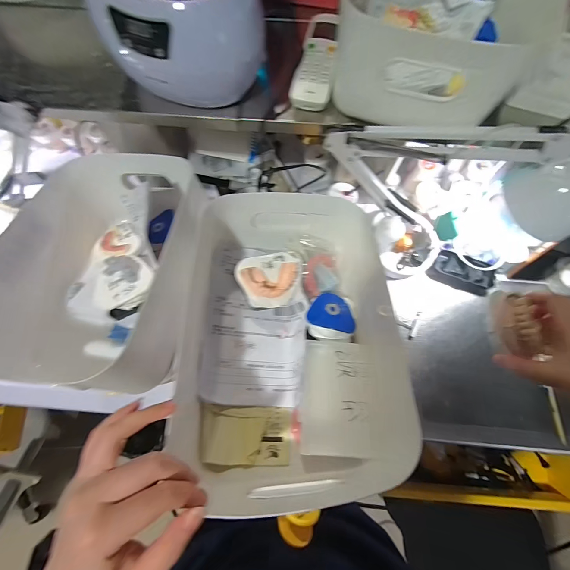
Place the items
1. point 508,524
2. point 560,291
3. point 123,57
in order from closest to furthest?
point 123,57, point 560,291, point 508,524

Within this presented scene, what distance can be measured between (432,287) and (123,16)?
0.615m

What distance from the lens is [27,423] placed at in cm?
85.4

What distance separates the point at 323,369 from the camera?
1.049 feet

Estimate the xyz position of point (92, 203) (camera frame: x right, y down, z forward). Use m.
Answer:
(-0.304, -0.129, 0.444)

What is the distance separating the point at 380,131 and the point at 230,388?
35.5 cm

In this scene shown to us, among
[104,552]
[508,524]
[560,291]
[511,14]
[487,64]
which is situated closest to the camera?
[104,552]

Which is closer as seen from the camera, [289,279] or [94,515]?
[94,515]

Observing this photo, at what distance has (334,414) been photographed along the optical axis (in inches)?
11.68

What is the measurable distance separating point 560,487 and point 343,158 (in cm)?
80.9

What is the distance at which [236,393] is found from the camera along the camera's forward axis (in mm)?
326

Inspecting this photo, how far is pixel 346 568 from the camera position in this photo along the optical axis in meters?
0.291

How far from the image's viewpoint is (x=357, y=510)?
0.354m

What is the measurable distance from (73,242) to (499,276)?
75.9cm

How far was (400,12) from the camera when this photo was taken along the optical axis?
0.393 metres

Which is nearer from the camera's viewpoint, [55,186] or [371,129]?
[371,129]

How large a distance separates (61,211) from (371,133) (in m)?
0.430

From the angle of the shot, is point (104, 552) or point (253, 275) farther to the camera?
point (253, 275)

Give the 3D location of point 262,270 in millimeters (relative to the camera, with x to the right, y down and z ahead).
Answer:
(-29, -18, 359)

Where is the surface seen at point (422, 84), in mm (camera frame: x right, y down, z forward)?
(167, -243, 340)

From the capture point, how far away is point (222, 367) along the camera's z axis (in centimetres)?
33.3

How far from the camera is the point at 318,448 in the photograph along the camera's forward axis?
28.7cm

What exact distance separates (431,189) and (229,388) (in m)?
0.528
